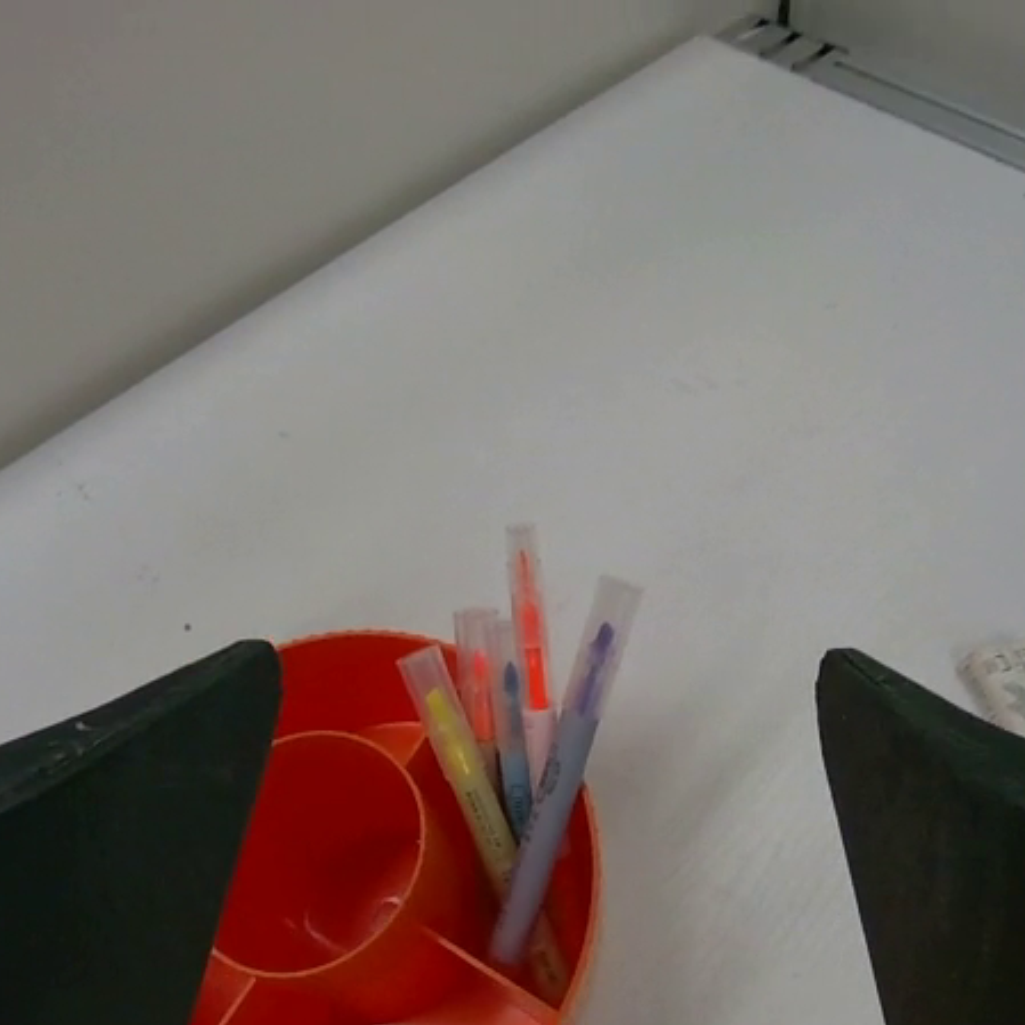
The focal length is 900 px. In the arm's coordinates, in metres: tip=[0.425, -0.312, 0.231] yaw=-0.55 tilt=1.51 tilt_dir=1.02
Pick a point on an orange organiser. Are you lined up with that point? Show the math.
Orange organiser: pixel (352, 982)
Spot straight below the gripper: (576, 901)
Offset right in the picture ≈ -0.057 m
Offset up in the picture ≈ -0.027 m
Picture right, in the arm's axes = (cos(yaw), sin(yaw)) = (cos(-0.55), sin(-0.55)) = (0.853, -0.523)
Picture up, in the arm's axes = (-sin(yaw), cos(yaw)) = (0.523, 0.853)
Move = offset right × picture right + offset up × picture up = -0.057 × (0.853, -0.523) + (-0.027) × (0.523, 0.853) = (-0.063, 0.007) m
Target = tip + move = (0.425, -0.312) + (-0.063, 0.007) = (0.362, -0.305) m
Distance to move = √((-0.063)² + 0.007²) = 0.063 m
Lined up (within 0.02 m)? 0.063 ≥ 0.02, so no
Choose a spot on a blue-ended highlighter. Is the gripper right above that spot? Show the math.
Blue-ended highlighter: pixel (617, 599)
Spot straight below the gripper: (576, 901)
Offset right in the picture ≈ 0.016 m
Offset up in the picture ≈ 0.142 m
Picture right, in the arm's axes = (cos(yaw), sin(yaw)) = (cos(-0.55), sin(-0.55)) = (0.853, -0.523)
Picture up, in the arm's axes = (-sin(yaw), cos(yaw)) = (0.523, 0.853)
Move = offset right × picture right + offset up × picture up = 0.016 × (0.853, -0.523) + 0.142 × (0.523, 0.853) = (0.088, 0.113) m
Target = tip + move = (0.425, -0.312) + (0.088, 0.113) = (0.513, -0.199) m
Distance to move = √(0.088² + 0.113²) = 0.143 m
Lined up (within 0.02 m)? 0.143 ≥ 0.02, so no
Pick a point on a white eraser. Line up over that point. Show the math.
White eraser: pixel (1012, 679)
Spot straight below the gripper: (576, 901)
Offset right in the picture ≈ 0.169 m
Offset up in the picture ≈ 0.094 m
Picture right, in the arm's axes = (cos(yaw), sin(yaw)) = (cos(-0.55), sin(-0.55)) = (0.853, -0.523)
Picture up, in the arm's axes = (-sin(yaw), cos(yaw)) = (0.523, 0.853)
Move = offset right × picture right + offset up × picture up = 0.169 × (0.853, -0.523) + 0.094 × (0.523, 0.853) = (0.193, -0.008) m
Target = tip + move = (0.425, -0.312) + (0.193, -0.008) = (0.618, -0.320) m
Distance to move = √(0.193² + (-0.008)²) = 0.193 m
Lined up before moving (within 0.02 m)? 0.193 ≥ 0.02, so no
